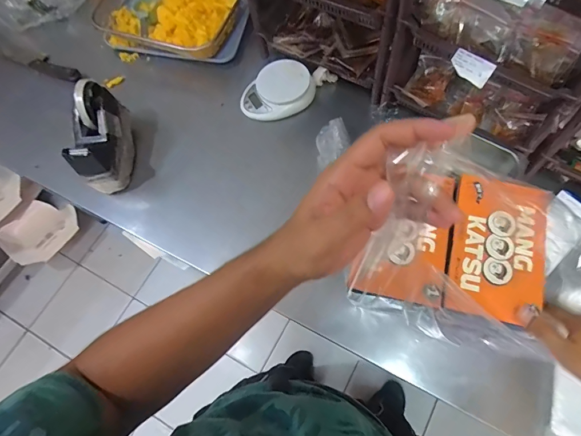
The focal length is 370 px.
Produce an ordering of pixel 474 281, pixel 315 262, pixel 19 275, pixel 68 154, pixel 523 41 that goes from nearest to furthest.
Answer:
pixel 315 262 → pixel 474 281 → pixel 523 41 → pixel 68 154 → pixel 19 275

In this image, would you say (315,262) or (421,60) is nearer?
(315,262)

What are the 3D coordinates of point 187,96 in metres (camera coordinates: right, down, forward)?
(-0.228, -0.273, 0.846)

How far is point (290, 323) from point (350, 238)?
131.7 cm

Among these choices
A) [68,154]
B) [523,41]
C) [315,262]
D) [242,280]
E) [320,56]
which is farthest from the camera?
[320,56]

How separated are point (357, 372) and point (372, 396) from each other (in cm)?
10.0

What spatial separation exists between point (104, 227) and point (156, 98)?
108.1cm

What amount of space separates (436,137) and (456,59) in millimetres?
383

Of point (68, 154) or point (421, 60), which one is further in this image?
point (421, 60)

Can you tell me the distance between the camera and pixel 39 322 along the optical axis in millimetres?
1763

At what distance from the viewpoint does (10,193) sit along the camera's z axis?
1.447m

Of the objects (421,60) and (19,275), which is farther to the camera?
(19,275)

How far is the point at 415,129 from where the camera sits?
218 mm

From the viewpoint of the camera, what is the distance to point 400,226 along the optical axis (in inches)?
17.34

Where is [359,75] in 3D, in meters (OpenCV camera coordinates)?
(0.137, -0.277, 0.700)

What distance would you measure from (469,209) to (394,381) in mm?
1099

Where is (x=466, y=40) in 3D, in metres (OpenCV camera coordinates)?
(0.266, -0.266, 0.527)

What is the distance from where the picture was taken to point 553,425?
48.5cm

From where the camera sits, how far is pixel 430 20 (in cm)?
53.4

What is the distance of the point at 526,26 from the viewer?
0.478m

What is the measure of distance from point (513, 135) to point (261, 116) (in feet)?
1.588

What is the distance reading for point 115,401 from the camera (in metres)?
0.307

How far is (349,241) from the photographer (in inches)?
8.64
